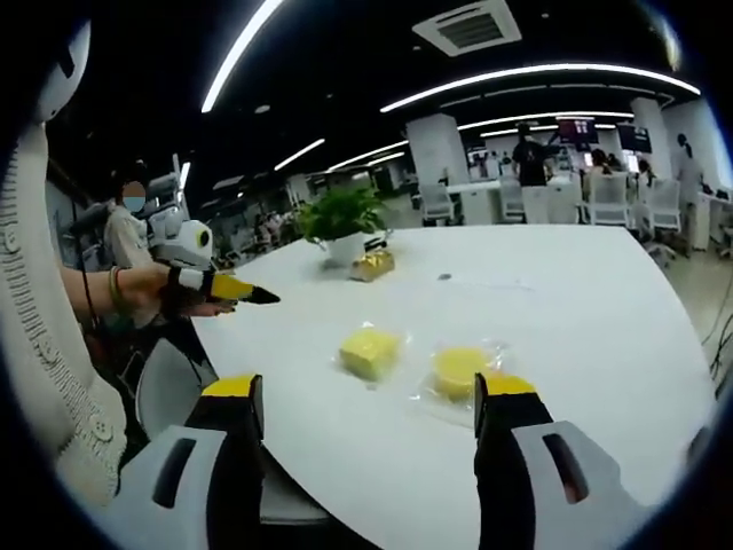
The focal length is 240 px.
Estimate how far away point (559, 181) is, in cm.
214.5
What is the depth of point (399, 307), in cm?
58.4
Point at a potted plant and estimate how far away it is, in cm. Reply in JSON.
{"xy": [345, 214], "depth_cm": 89.6}
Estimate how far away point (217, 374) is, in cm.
47.1
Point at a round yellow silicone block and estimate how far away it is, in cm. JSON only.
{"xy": [456, 363], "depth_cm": 30.8}
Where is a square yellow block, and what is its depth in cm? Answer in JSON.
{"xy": [368, 352], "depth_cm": 38.6}
